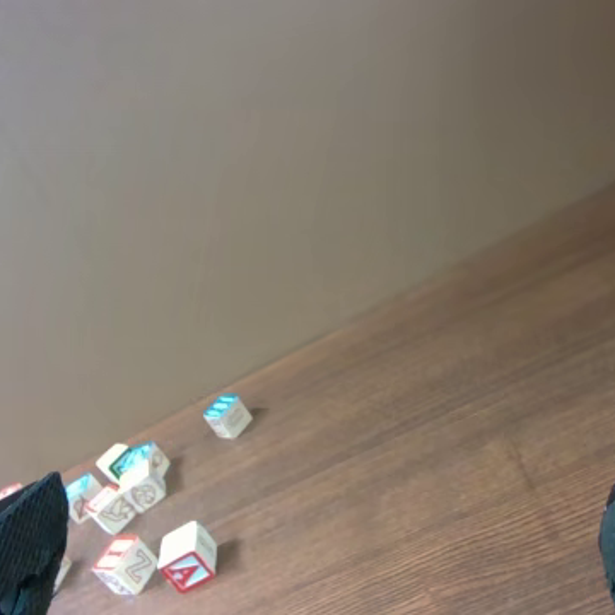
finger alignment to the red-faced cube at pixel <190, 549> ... left by 10.0 centimetres / down by 23.7 centimetres
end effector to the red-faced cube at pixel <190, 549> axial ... 20.2 centimetres
